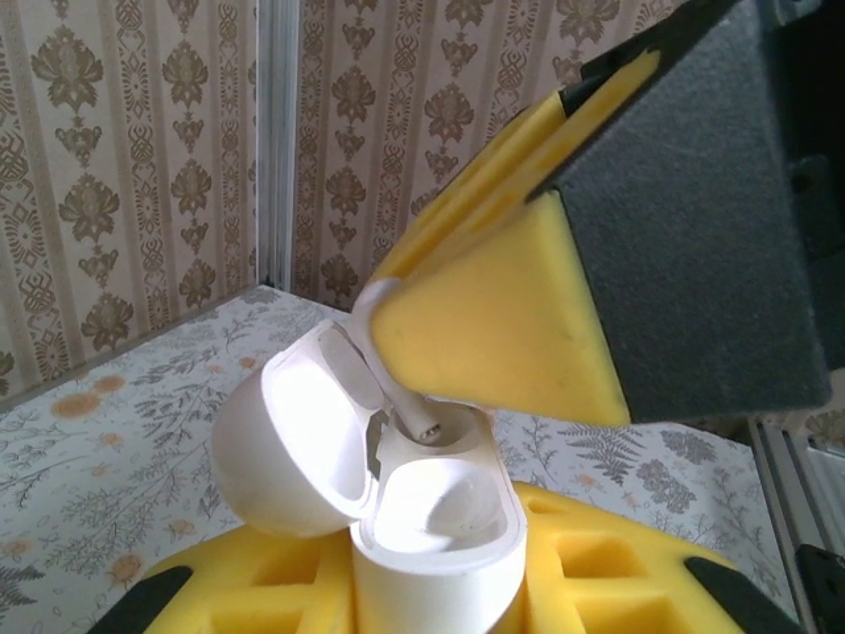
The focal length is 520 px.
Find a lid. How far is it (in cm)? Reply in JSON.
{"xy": [288, 436], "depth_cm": 5.2}
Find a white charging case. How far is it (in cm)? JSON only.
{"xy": [439, 525], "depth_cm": 6.6}
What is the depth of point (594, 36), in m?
0.57
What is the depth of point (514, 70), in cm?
61.2
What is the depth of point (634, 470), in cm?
53.9
